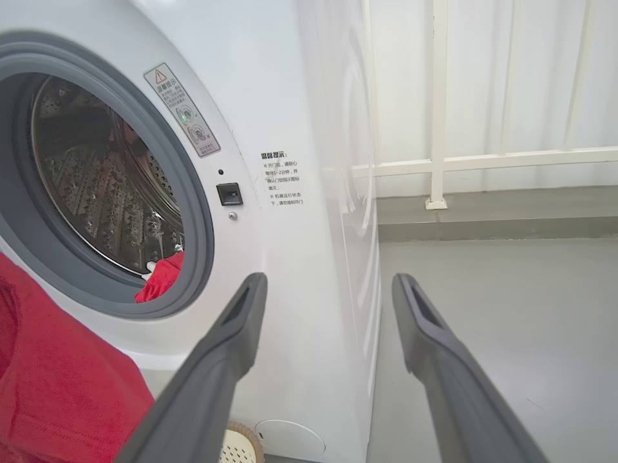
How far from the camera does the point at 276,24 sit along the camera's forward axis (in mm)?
228

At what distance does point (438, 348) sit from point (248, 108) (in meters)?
0.24

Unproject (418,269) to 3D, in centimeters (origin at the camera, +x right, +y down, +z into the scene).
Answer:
(35.2, 12.2, 99.8)

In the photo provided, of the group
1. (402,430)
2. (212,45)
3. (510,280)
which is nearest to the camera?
(212,45)

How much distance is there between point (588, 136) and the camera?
41.29 inches

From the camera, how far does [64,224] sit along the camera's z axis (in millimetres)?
514

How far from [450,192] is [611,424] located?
0.98 metres

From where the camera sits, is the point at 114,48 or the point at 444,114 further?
the point at 444,114

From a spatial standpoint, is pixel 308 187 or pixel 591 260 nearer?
pixel 308 187

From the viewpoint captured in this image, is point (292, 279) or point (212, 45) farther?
point (292, 279)

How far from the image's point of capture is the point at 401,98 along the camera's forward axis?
1170 mm

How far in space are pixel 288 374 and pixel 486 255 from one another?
867mm

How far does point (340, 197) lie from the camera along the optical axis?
327 mm

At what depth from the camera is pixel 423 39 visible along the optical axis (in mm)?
1078

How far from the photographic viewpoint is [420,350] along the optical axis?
79 millimetres

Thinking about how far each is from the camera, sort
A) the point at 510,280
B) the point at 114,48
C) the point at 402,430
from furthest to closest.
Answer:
the point at 510,280, the point at 402,430, the point at 114,48

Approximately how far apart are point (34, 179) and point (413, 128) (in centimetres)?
112.2

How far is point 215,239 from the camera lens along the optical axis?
348 mm

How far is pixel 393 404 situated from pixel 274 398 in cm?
28.9

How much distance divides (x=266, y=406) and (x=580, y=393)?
1.915 ft

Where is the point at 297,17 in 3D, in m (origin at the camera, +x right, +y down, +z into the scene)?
(-0.008, -0.146, 0.224)

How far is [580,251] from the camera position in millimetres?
929

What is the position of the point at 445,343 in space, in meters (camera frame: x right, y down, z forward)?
(0.033, 0.027, 0.074)
